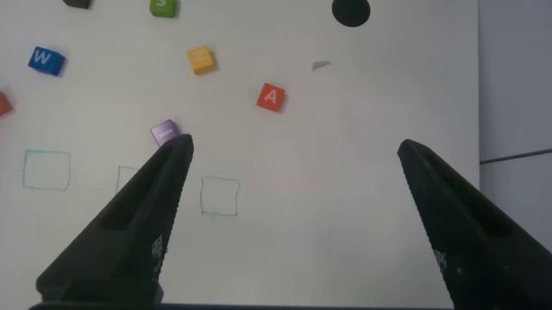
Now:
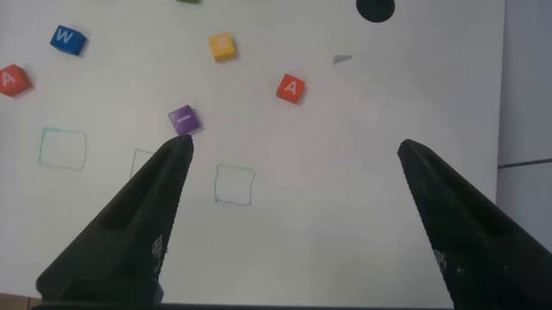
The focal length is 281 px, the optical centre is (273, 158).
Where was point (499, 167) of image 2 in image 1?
[481, 163]
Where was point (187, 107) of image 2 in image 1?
[169, 121]
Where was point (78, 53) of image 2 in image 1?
[57, 74]
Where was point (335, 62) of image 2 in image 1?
[313, 68]
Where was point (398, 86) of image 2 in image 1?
[377, 89]
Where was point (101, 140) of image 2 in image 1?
[84, 159]
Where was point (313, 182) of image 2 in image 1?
[298, 188]
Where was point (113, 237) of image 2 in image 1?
on the gripper
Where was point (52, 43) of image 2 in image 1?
[30, 65]
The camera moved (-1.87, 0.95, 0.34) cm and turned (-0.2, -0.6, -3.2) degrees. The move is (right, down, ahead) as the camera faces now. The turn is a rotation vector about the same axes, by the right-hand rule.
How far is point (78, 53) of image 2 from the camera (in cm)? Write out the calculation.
Match in image 1: (57, 74)
Lens distortion: small
With the camera's turn undone = (57, 74) rotated by (0.2, 0.6, 3.2) degrees = (66, 62)
Disparity in x = 66 - 78 = -12 px
Pixels from centre = 66 - 273 = -207 px
Depth = (focal length * move right - pixels from centre * move ahead) / disparity = (281 * (-1.87) - (-207) * 0.34) / (-12) = (-525.47 - (-70.38)) / (-12) = -455.09 / (-12) = 37.9 cm
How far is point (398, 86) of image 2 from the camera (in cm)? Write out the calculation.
Match in image 1: (377, 89)
Lens distortion: small
With the camera's turn undone = (377, 89) rotated by (0.2, 0.6, 3.2) degrees = (384, 94)
Disparity in x = 384 - 398 = -14 px
Pixels from centre = 384 - 273 = 111 px
Depth = (focal length * move right - pixels from centre * move ahead) / disparity = (281 * (-1.87) - 111 * 0.34) / (-14) = (-525.47 - 37.74) / (-14) = -563.21 / (-14) = 40.2 cm
